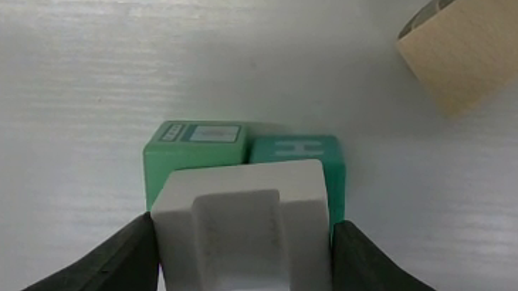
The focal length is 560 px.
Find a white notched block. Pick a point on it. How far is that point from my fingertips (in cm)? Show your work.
Where the fingertips would meet: pixel (244, 233), depth: about 14.9 cm
White notched block: pixel (246, 226), depth: about 14.1 cm
Ahead = object depth - fingertip depth = 14.1 - 14.9 = -0.8 cm
Right of the fingertips: about 0.1 cm
Down from the fingertips: about -0.3 cm
Straight-line distance = sqrt(ahead^2 + right^2 + down^2) = sqrt((-0.8)^2 + 0.1^2 + (-0.3)^2) = 0.9 cm
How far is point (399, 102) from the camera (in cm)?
18.8
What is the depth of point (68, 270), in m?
0.105
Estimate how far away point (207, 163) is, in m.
0.166
